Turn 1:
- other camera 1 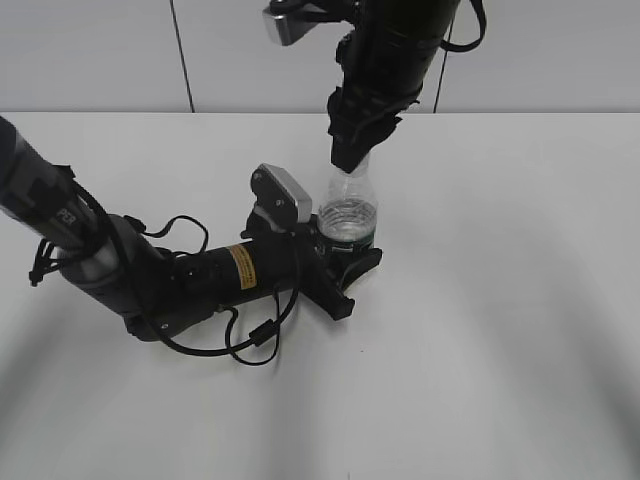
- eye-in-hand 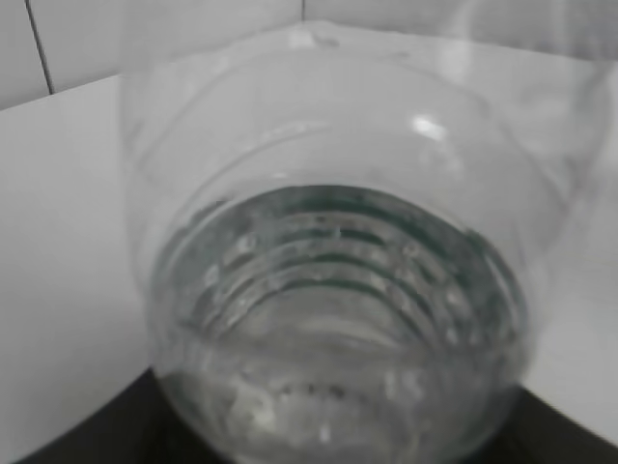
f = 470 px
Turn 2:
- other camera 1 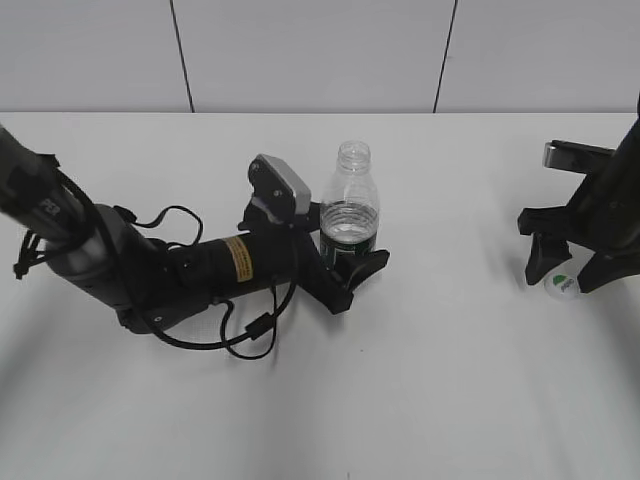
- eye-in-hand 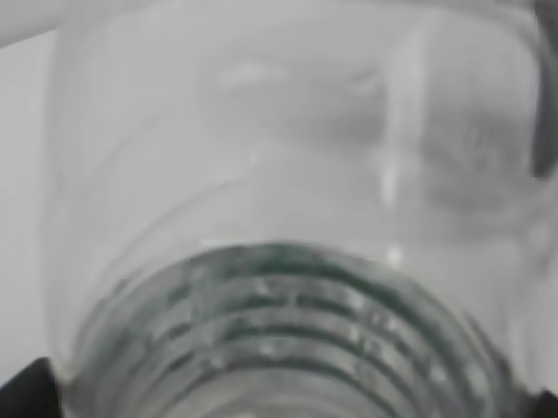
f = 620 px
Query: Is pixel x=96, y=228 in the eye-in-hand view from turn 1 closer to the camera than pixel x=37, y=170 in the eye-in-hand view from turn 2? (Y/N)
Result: Y
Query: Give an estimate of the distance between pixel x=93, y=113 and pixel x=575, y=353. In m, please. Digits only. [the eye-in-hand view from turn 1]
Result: 0.329
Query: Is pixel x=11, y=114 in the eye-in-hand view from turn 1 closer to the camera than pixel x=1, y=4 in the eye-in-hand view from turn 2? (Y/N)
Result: Y
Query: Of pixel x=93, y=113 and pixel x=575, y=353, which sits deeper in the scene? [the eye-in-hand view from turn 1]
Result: pixel x=93, y=113
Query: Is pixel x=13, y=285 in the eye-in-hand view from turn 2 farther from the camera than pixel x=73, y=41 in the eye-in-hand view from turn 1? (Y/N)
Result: N
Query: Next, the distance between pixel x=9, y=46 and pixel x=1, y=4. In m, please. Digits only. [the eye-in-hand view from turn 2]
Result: 0.031
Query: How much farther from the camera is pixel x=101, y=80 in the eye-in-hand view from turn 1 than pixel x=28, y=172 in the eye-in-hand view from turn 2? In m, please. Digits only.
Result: 0.125
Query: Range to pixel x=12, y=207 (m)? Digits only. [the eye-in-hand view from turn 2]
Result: 0.254
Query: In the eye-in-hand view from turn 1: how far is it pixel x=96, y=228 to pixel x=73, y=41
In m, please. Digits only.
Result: 0.238
